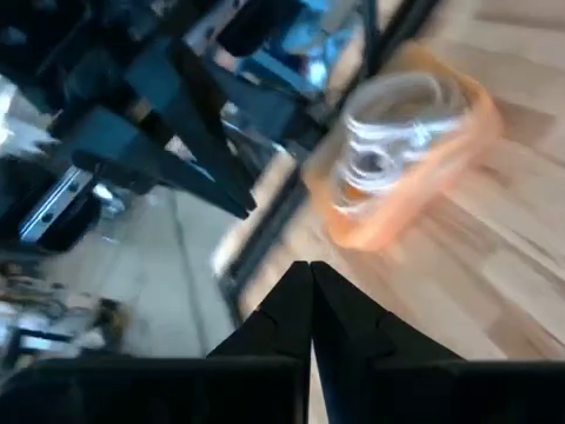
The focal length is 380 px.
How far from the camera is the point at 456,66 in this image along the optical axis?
54.6 centimetres

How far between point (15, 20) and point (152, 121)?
0.062m

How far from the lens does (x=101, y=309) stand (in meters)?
4.373

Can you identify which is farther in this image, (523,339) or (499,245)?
(499,245)

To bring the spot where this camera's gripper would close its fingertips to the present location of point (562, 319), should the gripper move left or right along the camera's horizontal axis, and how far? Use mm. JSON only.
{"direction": "right", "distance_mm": 242}

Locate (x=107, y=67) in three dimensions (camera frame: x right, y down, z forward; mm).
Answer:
(-78, -65, 171)

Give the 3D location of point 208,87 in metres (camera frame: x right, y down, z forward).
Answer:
(-0.035, -0.059, 0.182)

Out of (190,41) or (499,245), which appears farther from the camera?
(499,245)

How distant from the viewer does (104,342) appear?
3953mm

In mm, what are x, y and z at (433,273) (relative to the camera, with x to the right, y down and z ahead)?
(184, 75, 460)

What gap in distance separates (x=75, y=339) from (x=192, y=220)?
5.834ft

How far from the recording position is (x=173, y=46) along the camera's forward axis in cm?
16.6

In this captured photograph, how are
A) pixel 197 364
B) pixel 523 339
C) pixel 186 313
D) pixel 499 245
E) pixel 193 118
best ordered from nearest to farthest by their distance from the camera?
pixel 197 364 → pixel 193 118 → pixel 523 339 → pixel 499 245 → pixel 186 313

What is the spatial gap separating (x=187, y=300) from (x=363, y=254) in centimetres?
290.6

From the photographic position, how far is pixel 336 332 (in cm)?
8.1

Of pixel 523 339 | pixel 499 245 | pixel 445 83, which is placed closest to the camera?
pixel 523 339

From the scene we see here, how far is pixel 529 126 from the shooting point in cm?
42.6

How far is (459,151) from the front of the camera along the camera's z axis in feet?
1.493

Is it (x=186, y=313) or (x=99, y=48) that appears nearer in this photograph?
(x=99, y=48)

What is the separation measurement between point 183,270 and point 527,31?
11.164 feet

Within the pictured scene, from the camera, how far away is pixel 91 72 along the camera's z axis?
17.0 cm

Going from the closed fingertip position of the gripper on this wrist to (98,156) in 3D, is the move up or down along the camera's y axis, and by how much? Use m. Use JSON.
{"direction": "up", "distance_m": 0.046}

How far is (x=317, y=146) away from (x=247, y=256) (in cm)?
29.2

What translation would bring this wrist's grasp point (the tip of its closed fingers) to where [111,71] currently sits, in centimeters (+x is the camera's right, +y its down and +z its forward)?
(-8.7, -8.3, 6.1)

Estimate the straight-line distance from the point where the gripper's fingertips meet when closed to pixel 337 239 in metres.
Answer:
0.417

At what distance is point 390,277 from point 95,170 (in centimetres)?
42.0

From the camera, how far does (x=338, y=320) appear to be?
7.9 centimetres
